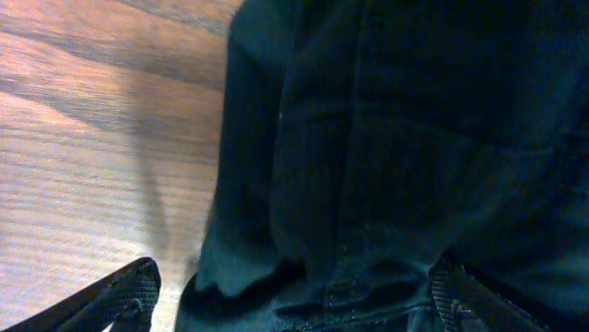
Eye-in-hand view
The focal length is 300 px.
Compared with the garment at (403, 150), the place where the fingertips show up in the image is lower.
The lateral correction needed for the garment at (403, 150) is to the right.
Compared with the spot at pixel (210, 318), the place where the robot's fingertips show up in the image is higher.
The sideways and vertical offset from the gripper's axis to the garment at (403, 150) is 32 mm right and 37 mm up.
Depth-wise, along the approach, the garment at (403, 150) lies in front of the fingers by 11 mm.
